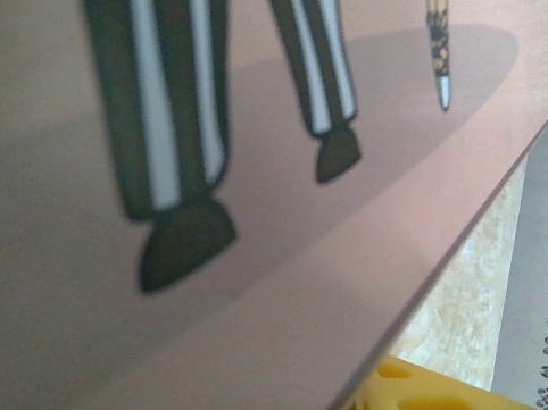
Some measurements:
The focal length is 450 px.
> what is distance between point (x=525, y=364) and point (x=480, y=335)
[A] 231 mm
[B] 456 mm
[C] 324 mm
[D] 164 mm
D
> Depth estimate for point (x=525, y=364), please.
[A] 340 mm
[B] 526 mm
B
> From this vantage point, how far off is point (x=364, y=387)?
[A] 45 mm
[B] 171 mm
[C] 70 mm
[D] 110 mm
C
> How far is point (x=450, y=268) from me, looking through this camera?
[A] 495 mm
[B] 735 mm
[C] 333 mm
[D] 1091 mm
C
